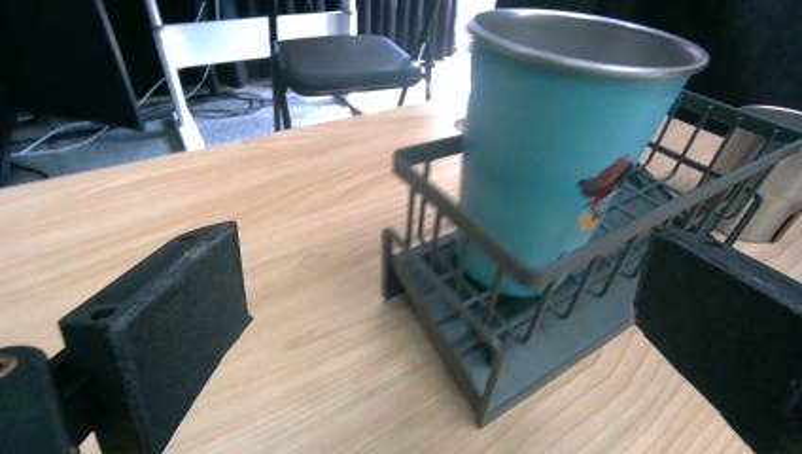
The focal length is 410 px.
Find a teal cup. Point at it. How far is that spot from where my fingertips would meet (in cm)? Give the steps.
Where the fingertips would meet: at (436, 254), depth: about 11.4 cm
Teal cup: at (579, 76), depth: about 12.5 cm
Forward = object depth - fingertip depth = 12.5 - 11.4 = 1.1 cm
Right of the fingertips: about 4.5 cm
Down from the fingertips: about -5.4 cm
Straight-line distance = sqrt(forward^2 + right^2 + down^2) = sqrt(1.1^2 + 4.5^2 + (-5.4)^2) = 7.1 cm
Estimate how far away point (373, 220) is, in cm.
31.6
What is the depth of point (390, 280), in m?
0.244
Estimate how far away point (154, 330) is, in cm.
6.1
